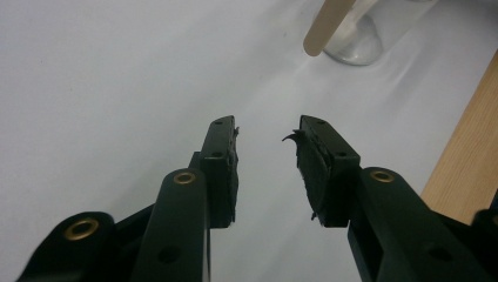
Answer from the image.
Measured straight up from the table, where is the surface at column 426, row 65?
0 millimeters
